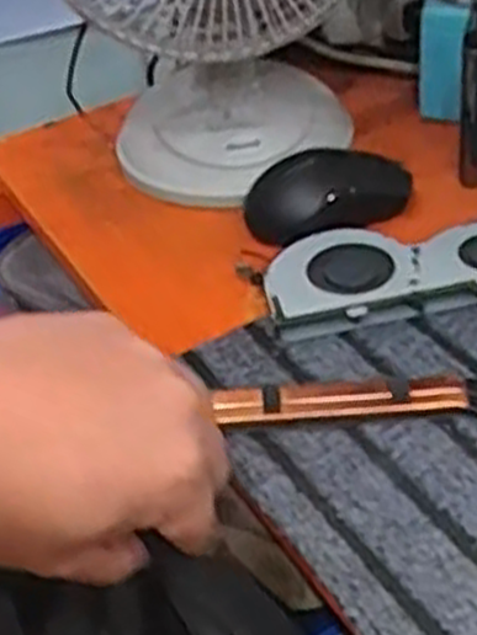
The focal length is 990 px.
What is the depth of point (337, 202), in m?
0.56
